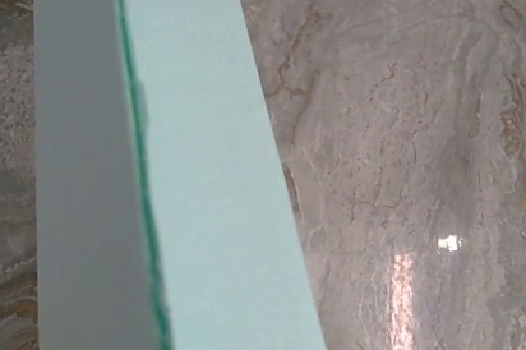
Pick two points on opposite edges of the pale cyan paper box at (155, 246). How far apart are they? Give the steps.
Actual size ≈ 3.8 cm
Edges: (39, 249), (298, 244)
Size in pixels = √((298 − 39)² + (249 − 244)²) = 259 px
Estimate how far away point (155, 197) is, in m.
0.07
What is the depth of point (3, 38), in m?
0.24
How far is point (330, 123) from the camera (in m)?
0.24
